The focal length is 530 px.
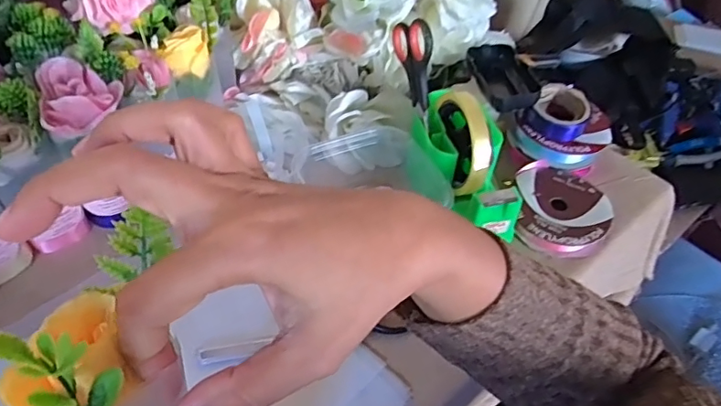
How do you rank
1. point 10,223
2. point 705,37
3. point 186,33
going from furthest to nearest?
point 705,37 > point 186,33 > point 10,223

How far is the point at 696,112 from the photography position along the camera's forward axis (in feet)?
3.022

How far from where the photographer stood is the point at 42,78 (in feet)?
1.306

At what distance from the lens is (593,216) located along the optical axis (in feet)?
1.608

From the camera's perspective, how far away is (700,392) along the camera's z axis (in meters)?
0.299

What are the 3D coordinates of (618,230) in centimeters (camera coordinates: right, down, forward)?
(25.0, 2.7, 51.2)

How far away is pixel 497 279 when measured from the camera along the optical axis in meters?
0.247

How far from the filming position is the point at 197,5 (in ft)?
1.489

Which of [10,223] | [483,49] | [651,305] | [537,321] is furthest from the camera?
[651,305]

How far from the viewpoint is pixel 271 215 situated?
0.189 m

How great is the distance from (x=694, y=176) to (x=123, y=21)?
896 millimetres

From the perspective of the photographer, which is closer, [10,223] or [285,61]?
[10,223]

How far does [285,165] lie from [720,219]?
48.12 inches

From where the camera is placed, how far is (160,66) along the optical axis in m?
0.429

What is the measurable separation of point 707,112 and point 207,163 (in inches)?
39.99

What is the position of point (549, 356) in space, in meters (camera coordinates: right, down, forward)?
(0.103, 0.083, 0.288)

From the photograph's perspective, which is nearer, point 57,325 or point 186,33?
point 57,325

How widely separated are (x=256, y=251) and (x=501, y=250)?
13.0cm

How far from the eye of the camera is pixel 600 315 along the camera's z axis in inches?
12.04

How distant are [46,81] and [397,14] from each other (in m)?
0.309

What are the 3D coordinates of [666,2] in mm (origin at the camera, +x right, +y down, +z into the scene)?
(732, -480, 1266)

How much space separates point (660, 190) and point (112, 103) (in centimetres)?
52.0

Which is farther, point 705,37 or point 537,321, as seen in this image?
point 705,37
